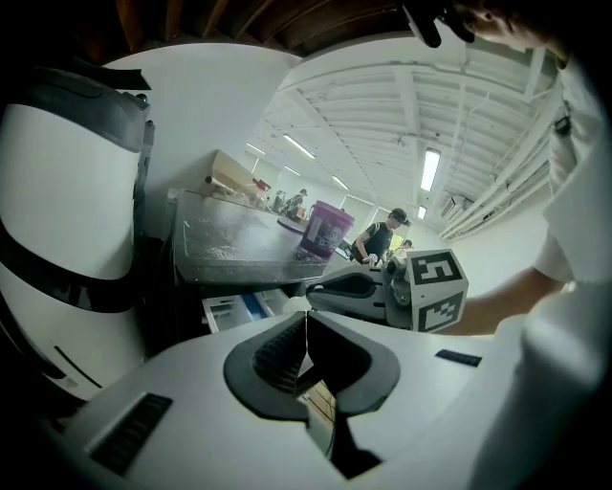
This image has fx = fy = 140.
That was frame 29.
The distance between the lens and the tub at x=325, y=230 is 475 mm.
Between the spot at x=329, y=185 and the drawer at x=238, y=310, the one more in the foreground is the drawer at x=238, y=310.
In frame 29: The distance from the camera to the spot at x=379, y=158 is 2765 mm.
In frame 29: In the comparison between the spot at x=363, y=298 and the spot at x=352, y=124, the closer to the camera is the spot at x=363, y=298.
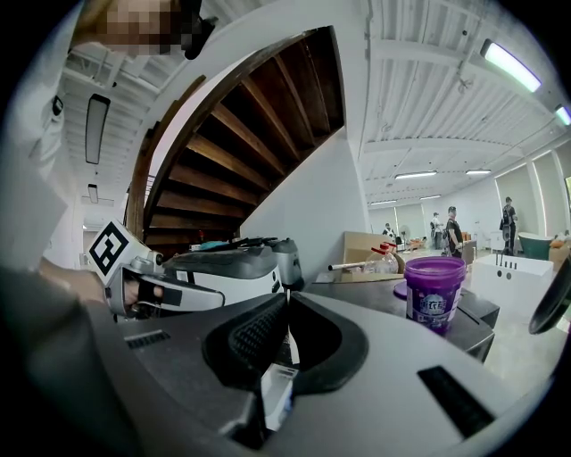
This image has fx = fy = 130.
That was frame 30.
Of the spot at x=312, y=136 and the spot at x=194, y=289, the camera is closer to the spot at x=194, y=289.
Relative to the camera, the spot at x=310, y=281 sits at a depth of 1699 mm.
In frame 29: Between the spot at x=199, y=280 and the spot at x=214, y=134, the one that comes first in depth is the spot at x=199, y=280.
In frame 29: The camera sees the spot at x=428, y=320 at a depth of 118 mm.
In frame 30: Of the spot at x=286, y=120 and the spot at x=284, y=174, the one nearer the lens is the spot at x=286, y=120.
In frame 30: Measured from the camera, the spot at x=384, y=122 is 1446 mm away.
